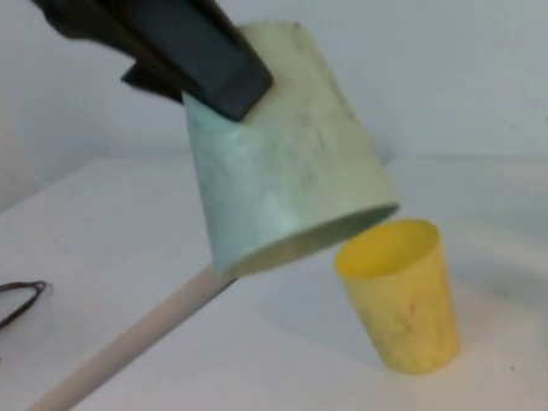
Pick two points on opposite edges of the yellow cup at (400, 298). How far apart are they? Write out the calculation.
Actual size ≈ 6.8 cm
Edges: (354, 308), (450, 289)
Size in the image = √((450 − 354)² + (308 − 289)²) = 98 px
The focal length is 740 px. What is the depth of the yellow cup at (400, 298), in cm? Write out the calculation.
Distance from the camera = focal length × actual size ÷ size in the image = 740 × 6.8 ÷ 98 = 51.3 cm
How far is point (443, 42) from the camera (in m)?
0.805
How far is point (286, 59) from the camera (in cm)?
27.3
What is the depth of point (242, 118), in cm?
26.3
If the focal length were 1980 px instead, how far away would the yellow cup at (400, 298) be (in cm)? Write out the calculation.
Distance from the camera = focal length × actual size ÷ size in the image = 1980 × 6.8 ÷ 98 = 137.4 cm
